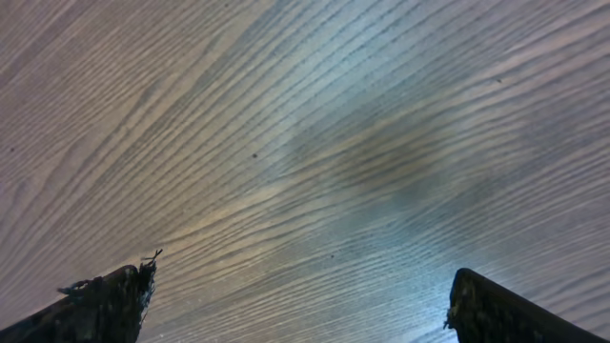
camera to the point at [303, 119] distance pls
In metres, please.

The camera is 0.237 metres from the point at [303, 119].

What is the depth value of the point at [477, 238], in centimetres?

The depth is 22.6 centimetres.

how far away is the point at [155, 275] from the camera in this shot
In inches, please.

11.6 inches, roughly.

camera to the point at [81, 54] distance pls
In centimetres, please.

26.8 centimetres or so.

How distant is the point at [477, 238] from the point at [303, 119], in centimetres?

roughly 15.6 centimetres

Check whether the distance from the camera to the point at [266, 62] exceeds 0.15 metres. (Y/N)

Y

